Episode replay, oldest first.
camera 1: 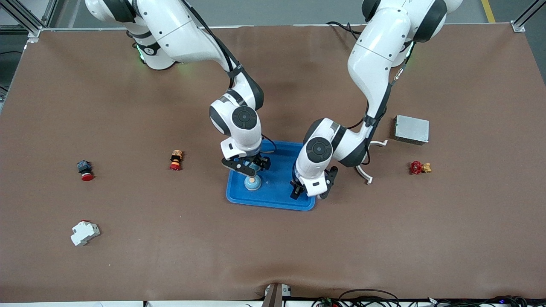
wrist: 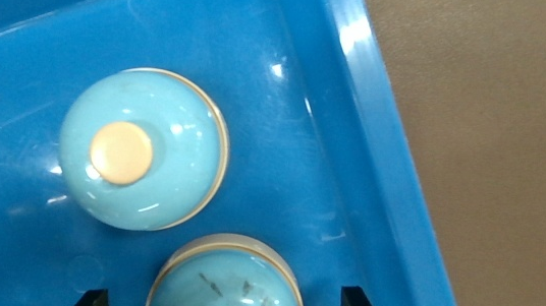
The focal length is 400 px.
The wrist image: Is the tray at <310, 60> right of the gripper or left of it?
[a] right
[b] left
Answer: [a] right
